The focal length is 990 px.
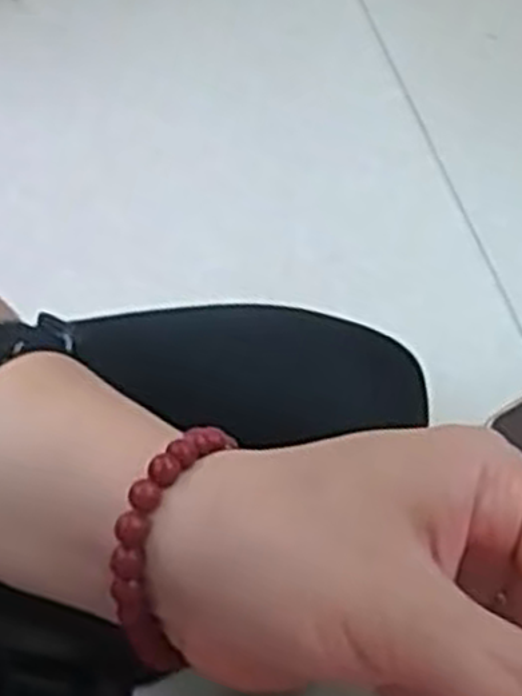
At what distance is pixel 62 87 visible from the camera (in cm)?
109.9

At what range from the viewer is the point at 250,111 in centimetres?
105.5

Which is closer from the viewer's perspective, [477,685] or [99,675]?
[477,685]

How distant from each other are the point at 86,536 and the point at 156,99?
87.9cm

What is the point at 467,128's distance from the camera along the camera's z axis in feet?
3.429

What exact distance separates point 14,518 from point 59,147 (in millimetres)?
833

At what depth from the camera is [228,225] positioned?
100.9 cm

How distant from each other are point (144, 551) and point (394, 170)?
812 millimetres

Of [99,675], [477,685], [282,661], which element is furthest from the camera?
[99,675]

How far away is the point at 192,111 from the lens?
1.068 m

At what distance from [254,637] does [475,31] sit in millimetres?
993

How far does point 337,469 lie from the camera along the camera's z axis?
246 mm

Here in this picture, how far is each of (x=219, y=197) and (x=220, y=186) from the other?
0.51 inches

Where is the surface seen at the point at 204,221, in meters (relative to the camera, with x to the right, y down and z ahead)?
(-0.056, -0.131, 1.012)

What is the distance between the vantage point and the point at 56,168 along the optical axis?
3.418 ft

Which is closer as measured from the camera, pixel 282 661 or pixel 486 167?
pixel 282 661

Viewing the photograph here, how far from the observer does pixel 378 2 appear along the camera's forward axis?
112.8 centimetres

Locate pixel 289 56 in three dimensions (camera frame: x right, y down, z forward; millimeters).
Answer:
(31, -323, 1074)

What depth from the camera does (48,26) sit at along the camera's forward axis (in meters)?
1.136

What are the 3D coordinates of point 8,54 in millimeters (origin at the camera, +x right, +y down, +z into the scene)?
(-286, -336, 1122)

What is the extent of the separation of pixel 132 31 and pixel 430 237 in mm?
433

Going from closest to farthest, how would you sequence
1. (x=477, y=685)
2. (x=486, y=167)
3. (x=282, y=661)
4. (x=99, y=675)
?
(x=477, y=685) → (x=282, y=661) → (x=99, y=675) → (x=486, y=167)
